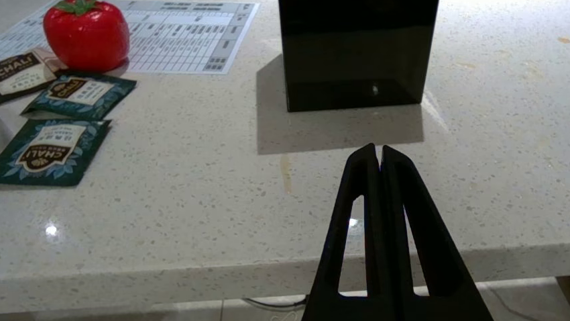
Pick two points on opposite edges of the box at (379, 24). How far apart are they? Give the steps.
True size ≈ 13.6 cm
Opposite edges: (280, 24), (434, 24)
Size in the image = 434 - 280 = 154 px
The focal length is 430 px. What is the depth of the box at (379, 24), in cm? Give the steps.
Distance = focal length · true size / size in the image = 430 · 13.6 / 154 = 38.0 cm
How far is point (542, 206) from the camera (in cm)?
33.8
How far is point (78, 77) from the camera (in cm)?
44.8
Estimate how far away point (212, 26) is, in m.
0.57
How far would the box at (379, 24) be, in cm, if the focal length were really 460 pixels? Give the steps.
Distance = focal length · true size / size in the image = 460 · 13.6 / 154 = 40.6 cm
